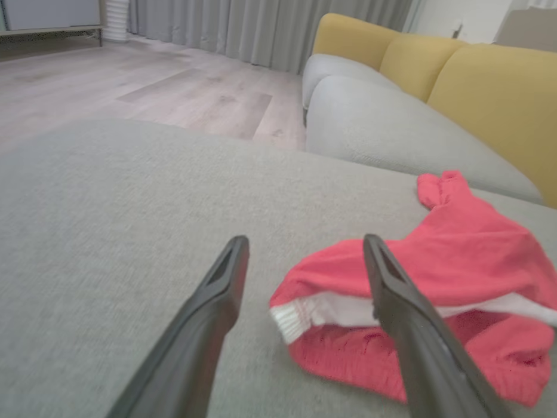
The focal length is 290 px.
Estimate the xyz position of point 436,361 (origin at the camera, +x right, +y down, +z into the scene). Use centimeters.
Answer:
(3.3, 3.2, 5.7)

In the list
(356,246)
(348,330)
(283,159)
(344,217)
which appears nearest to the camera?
(348,330)

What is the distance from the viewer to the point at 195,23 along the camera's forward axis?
130.21 inches

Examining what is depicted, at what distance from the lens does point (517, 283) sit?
0.183 metres

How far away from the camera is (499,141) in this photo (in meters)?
0.928

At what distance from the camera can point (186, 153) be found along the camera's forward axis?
37.0 centimetres

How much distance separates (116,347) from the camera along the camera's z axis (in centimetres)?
16.4

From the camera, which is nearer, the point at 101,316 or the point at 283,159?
the point at 101,316

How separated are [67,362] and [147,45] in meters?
3.546

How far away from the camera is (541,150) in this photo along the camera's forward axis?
29.91 inches

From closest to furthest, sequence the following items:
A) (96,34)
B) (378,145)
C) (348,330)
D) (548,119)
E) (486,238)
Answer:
(348,330)
(486,238)
(378,145)
(548,119)
(96,34)

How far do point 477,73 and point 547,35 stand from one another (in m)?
0.415

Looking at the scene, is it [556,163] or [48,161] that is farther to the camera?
[556,163]

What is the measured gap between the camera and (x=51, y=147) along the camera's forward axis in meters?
0.340

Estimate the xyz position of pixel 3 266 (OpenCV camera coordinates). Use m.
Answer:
(-0.177, 0.037, 0.194)

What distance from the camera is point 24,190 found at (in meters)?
0.265

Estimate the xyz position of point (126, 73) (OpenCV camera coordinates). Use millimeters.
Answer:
(-985, -886, 2001)

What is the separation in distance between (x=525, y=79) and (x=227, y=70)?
2.452 meters

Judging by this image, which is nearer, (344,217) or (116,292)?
(116,292)

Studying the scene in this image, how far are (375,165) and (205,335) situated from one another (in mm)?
629

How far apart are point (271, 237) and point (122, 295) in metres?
0.116

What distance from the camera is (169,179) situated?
1.003 feet

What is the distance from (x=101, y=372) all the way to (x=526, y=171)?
106.3 centimetres
